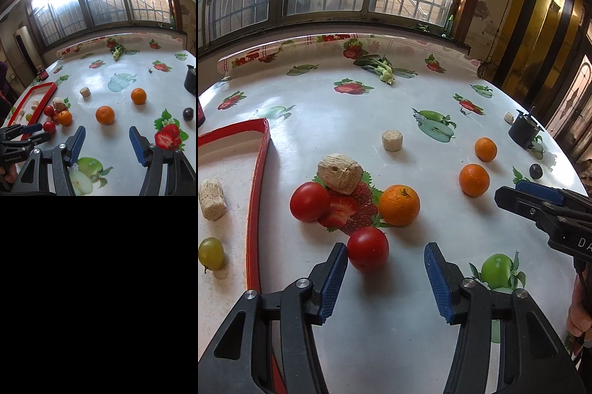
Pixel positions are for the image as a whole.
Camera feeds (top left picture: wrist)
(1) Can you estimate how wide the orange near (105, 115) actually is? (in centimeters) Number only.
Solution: 4
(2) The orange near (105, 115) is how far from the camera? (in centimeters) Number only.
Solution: 17
